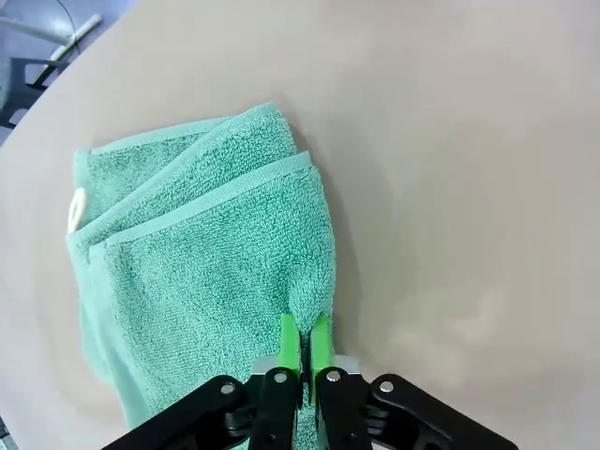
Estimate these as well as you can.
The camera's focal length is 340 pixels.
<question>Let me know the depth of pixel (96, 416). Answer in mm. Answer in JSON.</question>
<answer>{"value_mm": 259}</answer>
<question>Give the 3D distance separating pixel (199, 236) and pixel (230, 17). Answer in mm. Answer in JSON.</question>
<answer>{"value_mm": 124}</answer>
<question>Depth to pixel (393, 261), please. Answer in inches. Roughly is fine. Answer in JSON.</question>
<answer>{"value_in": 6}</answer>
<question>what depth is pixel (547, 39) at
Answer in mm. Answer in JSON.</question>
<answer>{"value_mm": 117}</answer>
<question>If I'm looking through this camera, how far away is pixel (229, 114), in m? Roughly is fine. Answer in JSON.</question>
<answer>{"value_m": 0.17}</answer>
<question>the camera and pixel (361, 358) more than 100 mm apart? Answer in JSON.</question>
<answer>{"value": true}</answer>
